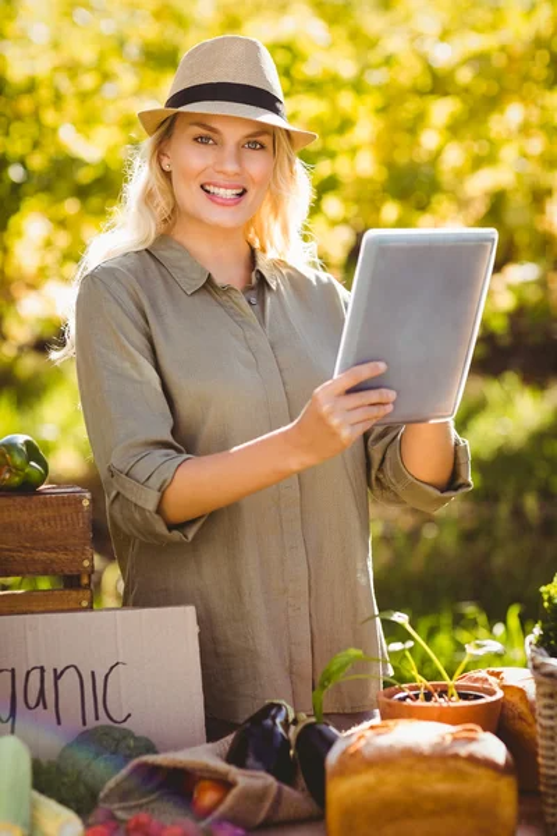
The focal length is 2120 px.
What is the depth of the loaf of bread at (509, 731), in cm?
224.3
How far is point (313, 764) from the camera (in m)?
2.149
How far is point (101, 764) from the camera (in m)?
2.164
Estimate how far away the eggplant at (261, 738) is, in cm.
217.4
